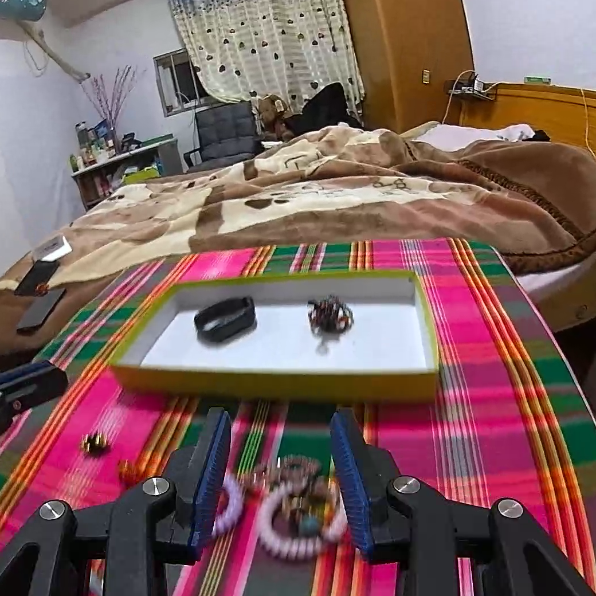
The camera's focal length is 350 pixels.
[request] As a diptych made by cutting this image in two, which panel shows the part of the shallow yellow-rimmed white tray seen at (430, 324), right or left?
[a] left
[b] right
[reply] b
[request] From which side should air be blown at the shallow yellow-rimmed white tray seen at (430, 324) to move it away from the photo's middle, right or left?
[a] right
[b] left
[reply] b
